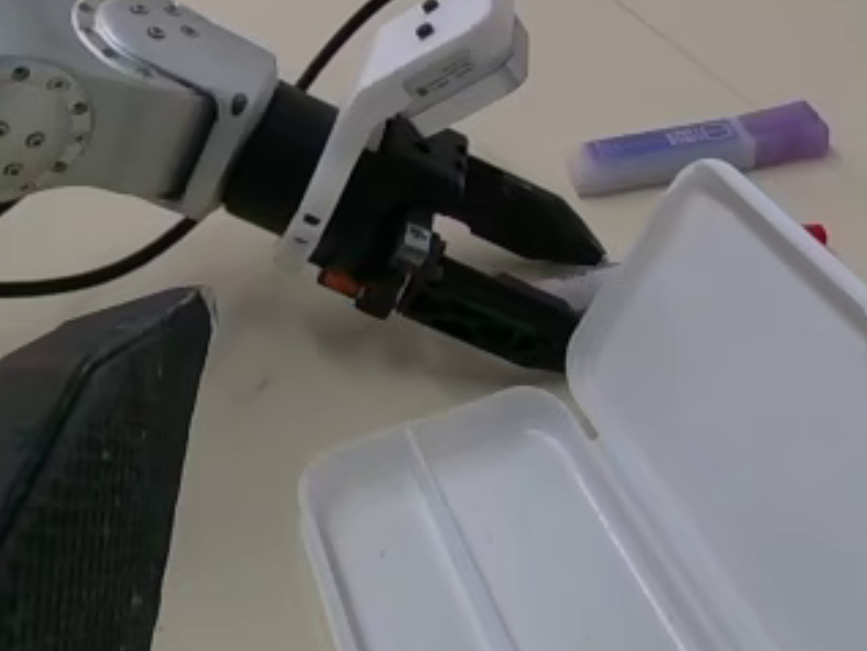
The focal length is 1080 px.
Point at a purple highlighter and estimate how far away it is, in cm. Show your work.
Location: (786, 132)
Endpoints: (573, 174), (828, 126)
Span in pixels = √((828 - 573)² + (174 - 126)²) = 259 px
True span ≈ 11.4 cm
Distance from the camera = focal length × true span / span in pixels = 1080 × 11.4 / 259 = 47.5 cm
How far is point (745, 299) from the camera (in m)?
0.29
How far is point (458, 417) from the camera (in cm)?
35.0
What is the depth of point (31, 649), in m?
0.06
